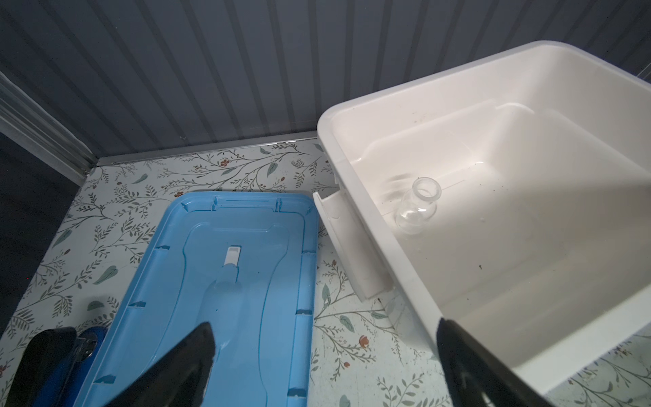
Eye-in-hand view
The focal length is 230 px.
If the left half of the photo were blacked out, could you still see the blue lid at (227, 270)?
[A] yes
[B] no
B

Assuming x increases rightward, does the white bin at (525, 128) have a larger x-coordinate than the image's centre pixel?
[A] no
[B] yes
B

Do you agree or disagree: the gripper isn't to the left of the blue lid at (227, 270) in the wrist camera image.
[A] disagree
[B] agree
B

